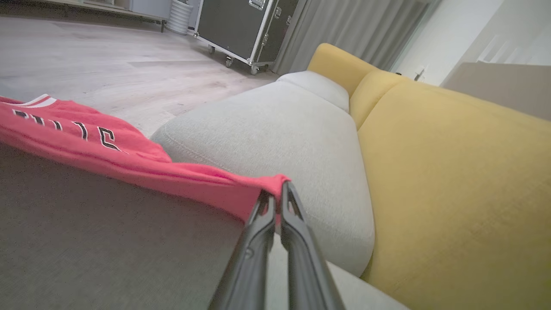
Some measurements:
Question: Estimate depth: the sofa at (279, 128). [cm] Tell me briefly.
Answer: In camera coordinates, the sofa at (279, 128) has a depth of 59.5 cm.

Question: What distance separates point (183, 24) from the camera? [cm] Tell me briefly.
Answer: Measured from the camera, point (183, 24) is 266.6 cm away.

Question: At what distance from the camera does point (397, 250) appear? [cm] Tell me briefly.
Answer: Point (397, 250) is at a depth of 42.3 cm.

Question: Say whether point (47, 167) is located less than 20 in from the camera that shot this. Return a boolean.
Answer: true

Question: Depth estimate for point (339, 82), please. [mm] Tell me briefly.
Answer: The camera is separated from point (339, 82) by 2305 mm.

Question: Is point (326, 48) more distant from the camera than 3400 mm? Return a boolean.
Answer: false

